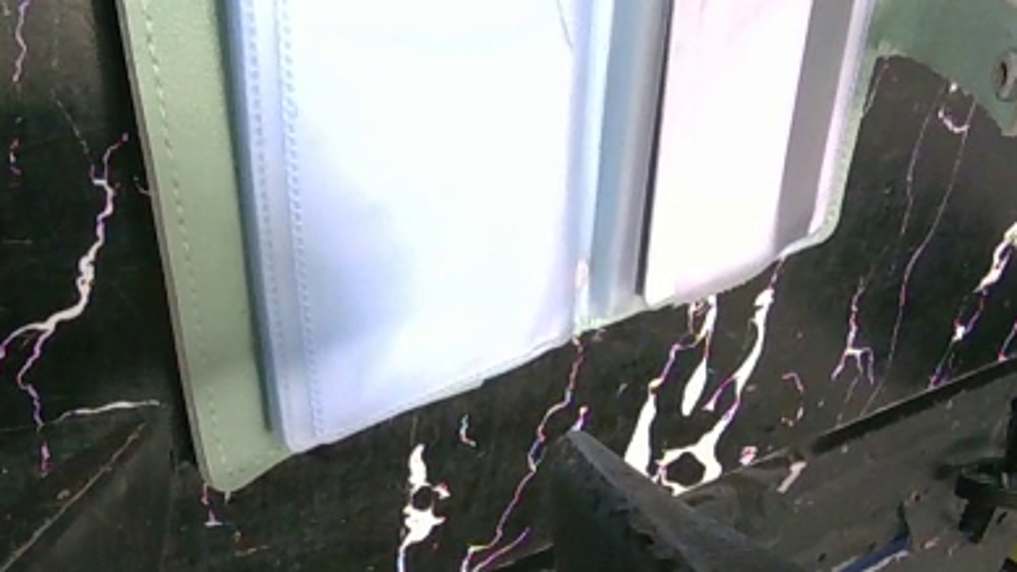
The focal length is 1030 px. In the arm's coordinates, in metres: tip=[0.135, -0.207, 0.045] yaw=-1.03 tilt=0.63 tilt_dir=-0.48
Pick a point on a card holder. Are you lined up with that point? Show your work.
Card holder: pixel (411, 121)
Going straight down, the gripper lands at: (279, 363)
Gap right in the image ≈ 0.026 m
Gap up in the image ≈ 0.036 m
Image right, in the arm's axes = (cos(yaw), sin(yaw)) = (cos(-1.03), sin(-1.03)) = (0.515, -0.857)
Image up, in the arm's axes = (-sin(yaw), cos(yaw)) = (0.857, 0.515)
Move = gap right × image right + gap up × image up = 0.026 × (0.515, -0.857) + 0.036 × (0.857, 0.515) = (0.044, -0.004) m
New position = tip + move = (0.135, -0.207) + (0.044, -0.004) = (0.179, -0.211) m
Distance to move = √(0.044² + (-0.004)²) = 0.044 m
Lined up (within 0.02 m)? 0.044 ≥ 0.02, so no
